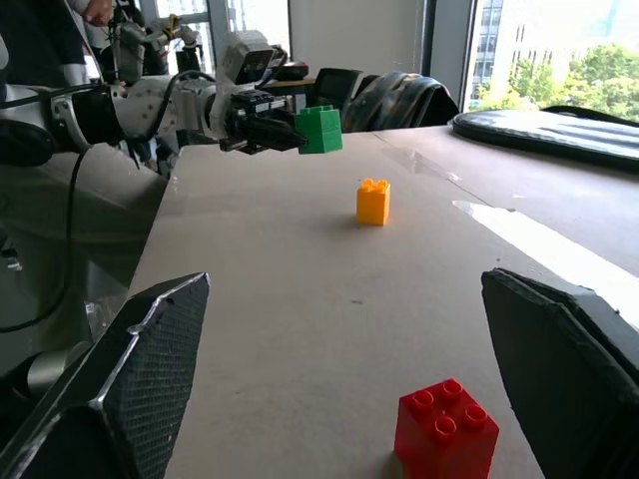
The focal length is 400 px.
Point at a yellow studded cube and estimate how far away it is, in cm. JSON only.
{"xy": [373, 201], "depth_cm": 40.9}
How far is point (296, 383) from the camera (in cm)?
23.2
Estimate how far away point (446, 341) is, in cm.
25.6
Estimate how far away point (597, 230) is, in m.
0.376
